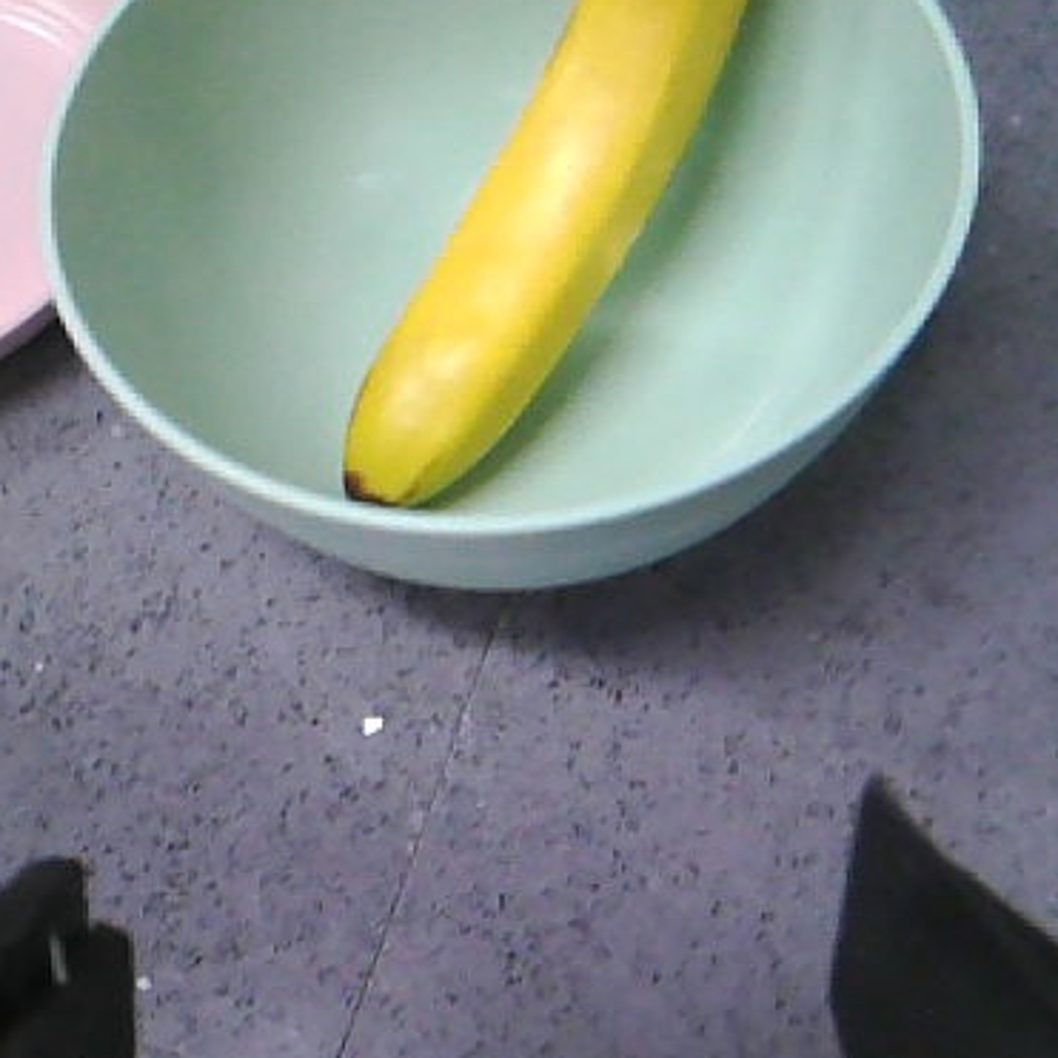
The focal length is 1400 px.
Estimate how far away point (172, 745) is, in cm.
34.6
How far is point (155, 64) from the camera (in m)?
0.334
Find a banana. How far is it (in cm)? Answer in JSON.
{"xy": [557, 212], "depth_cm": 33.3}
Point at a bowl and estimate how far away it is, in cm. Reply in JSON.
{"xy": [292, 106], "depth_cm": 37.1}
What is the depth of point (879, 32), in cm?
31.9
